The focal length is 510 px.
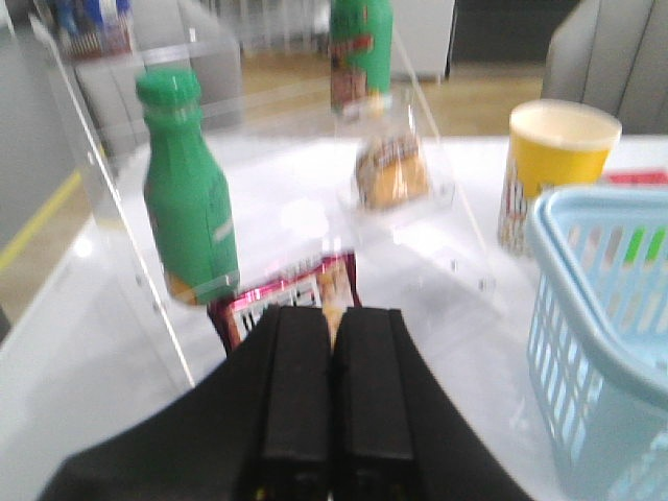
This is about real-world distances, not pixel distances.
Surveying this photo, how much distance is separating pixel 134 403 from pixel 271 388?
0.470 metres

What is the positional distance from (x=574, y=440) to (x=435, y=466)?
402 millimetres

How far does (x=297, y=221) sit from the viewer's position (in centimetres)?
74.7

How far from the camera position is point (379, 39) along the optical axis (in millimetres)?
514

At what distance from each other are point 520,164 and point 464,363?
23.8cm

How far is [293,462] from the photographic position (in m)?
0.070

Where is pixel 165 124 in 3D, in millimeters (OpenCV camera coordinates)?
(-119, -72, 362)

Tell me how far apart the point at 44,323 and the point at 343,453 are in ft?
1.989

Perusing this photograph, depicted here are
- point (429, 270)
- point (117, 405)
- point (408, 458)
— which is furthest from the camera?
point (429, 270)

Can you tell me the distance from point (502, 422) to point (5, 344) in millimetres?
516

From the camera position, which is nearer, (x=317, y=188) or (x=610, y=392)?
(x=610, y=392)

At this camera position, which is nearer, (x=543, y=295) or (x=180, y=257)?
(x=180, y=257)

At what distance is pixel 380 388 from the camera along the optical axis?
0.275 feet

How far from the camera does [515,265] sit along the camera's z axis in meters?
0.660

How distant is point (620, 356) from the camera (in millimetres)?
299

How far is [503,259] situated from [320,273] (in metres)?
0.315

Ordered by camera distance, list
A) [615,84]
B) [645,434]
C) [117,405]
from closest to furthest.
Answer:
1. [645,434]
2. [117,405]
3. [615,84]

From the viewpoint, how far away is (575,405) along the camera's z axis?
39.6cm

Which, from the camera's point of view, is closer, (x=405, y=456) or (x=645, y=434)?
(x=405, y=456)

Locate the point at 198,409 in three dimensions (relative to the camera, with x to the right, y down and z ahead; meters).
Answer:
(-0.020, 0.026, 0.075)

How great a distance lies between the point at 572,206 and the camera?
455 millimetres

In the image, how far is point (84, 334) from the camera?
566mm

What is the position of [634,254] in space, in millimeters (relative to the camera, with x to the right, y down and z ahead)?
(275, 25, 475)
